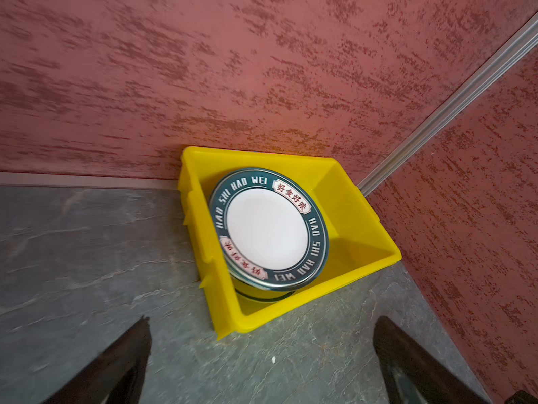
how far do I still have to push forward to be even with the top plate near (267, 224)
about 245 millimetres

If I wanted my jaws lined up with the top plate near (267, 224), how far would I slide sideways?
8 millimetres right

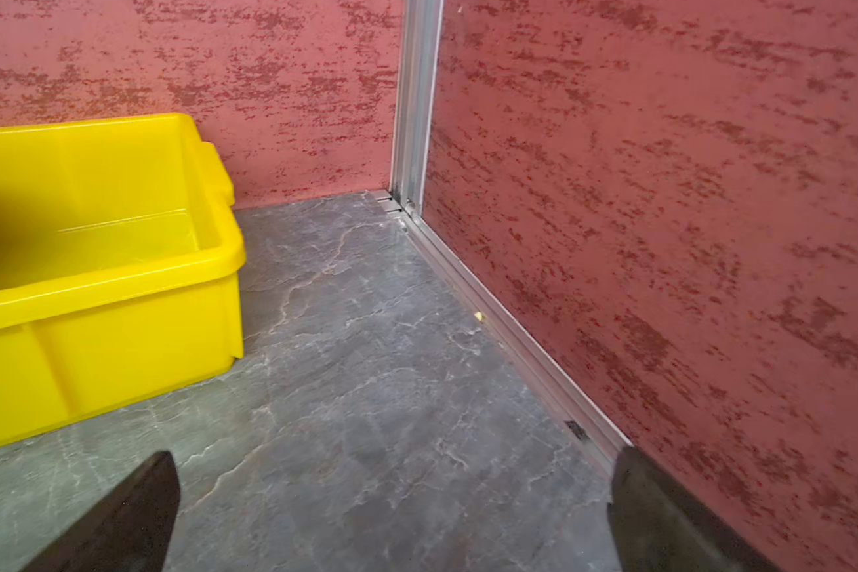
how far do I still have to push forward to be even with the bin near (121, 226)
about 310 millimetres

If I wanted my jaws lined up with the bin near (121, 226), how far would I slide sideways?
255 millimetres left

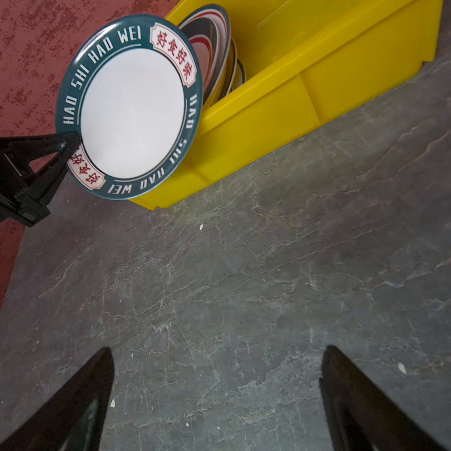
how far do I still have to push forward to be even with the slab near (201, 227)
about 228 millimetres

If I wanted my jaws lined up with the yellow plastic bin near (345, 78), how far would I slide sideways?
112 millimetres right

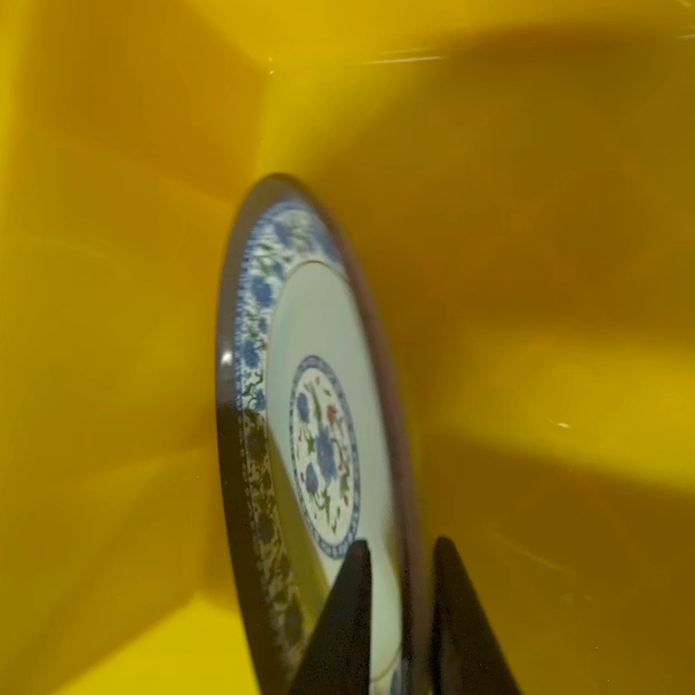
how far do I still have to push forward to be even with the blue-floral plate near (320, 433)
about 43 millimetres

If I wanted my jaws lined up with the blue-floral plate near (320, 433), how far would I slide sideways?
22 millimetres left

